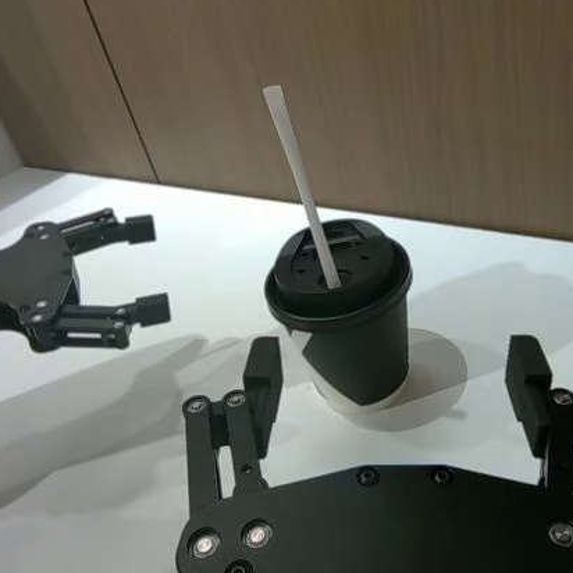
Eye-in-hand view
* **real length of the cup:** 5.0in
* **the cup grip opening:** 3.1in
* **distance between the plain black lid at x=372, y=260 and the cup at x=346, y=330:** 1.7in
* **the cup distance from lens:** 12.0in
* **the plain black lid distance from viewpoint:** 12.4in
